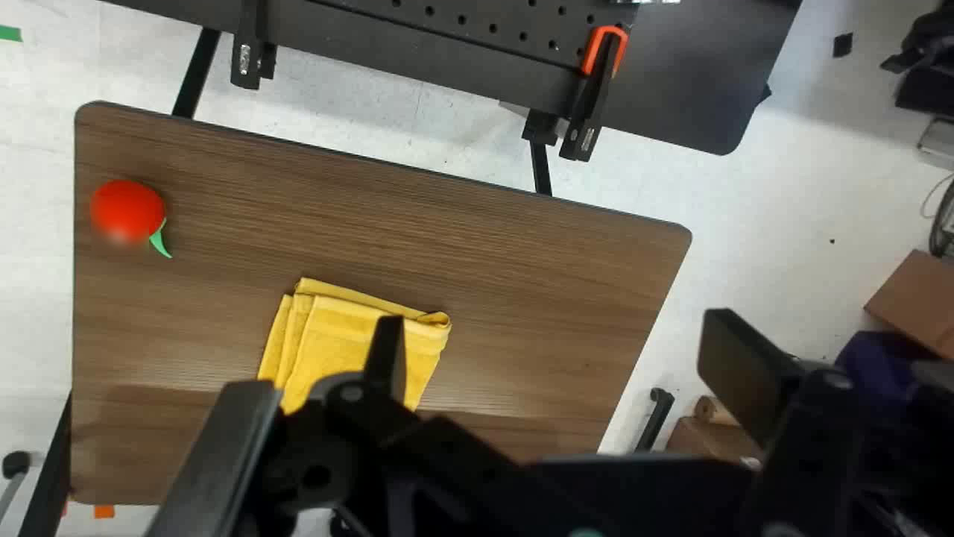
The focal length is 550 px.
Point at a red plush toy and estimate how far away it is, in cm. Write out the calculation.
Pixel: (127, 212)
Endpoints: (126, 245), (143, 183)
Size in the image = √((143 - 126)² + (245 - 183)²) = 64 px
Physical size ≈ 5.3 cm
Depth = focal length × physical size / size in the image = 550 × 5.3 / 64 = 45.5 cm
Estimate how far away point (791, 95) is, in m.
1.283
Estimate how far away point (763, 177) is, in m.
1.373
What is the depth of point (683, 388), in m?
1.654
